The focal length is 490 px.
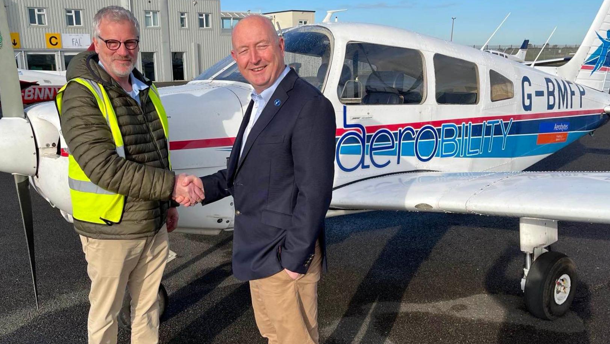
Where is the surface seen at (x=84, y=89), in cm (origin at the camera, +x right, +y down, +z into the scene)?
(-98, -37, 213)

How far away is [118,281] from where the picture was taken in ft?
7.77

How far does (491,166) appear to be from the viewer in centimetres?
501

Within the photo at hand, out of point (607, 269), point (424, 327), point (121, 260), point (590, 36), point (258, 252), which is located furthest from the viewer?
point (590, 36)

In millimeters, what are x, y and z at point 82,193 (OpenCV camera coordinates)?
(-1037, 100, 2248)

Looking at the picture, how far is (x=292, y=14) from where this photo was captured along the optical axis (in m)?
36.6

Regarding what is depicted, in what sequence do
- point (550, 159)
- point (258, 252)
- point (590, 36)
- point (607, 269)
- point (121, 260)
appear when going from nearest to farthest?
point (258, 252)
point (121, 260)
point (607, 269)
point (590, 36)
point (550, 159)

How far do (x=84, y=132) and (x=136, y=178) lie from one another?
0.99 ft

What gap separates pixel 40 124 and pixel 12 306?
1710 millimetres

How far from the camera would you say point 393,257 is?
4.75 m

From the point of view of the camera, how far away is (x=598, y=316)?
144 inches

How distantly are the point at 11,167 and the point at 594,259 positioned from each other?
191 inches

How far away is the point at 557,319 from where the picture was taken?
363 cm

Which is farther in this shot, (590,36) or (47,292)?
(590,36)

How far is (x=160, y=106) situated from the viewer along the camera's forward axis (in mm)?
2524

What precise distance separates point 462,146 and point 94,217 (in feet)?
11.2

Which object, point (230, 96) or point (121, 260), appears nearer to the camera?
point (121, 260)

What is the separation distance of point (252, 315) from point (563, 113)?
447cm

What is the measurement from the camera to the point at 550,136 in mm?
5747

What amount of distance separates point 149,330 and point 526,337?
242 cm

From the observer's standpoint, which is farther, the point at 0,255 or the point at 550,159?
the point at 550,159

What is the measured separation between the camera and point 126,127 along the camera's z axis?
2244 millimetres

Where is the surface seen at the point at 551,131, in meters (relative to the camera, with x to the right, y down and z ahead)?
(2.77, -0.46, 5.74)
